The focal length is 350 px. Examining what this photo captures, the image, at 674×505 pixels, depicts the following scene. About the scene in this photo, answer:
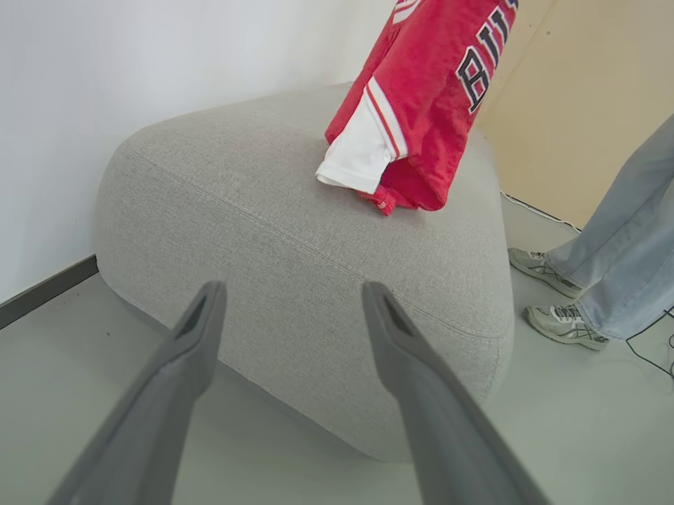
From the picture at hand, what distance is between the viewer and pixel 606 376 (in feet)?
3.125

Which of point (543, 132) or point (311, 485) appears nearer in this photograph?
point (311, 485)

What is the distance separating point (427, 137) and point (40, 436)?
0.592m

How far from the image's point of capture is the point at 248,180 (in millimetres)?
385

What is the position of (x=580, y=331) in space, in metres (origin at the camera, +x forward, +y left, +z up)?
(0.972, -0.645, -0.210)

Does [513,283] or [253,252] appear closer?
[253,252]

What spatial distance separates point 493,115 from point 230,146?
5.108 feet

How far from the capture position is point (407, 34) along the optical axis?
0.332 metres

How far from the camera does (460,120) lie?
0.356m

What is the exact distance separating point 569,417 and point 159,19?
108.4 cm

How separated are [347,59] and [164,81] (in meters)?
0.789

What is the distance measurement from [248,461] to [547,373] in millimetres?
738

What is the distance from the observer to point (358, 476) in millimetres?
538

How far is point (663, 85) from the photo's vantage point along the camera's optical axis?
1.370 meters

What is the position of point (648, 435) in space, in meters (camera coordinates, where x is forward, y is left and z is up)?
(0.839, -0.722, -0.425)

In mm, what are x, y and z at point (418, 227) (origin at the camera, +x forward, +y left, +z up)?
(416, -94, 30)

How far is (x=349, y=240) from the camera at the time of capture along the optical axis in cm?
37.4

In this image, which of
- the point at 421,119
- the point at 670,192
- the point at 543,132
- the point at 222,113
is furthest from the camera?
the point at 543,132

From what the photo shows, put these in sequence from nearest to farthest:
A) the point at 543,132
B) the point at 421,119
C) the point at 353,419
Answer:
the point at 421,119, the point at 353,419, the point at 543,132

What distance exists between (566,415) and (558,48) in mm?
1412

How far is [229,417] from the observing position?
0.518 metres

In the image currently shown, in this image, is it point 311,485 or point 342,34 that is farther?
point 342,34

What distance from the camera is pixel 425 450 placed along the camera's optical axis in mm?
72
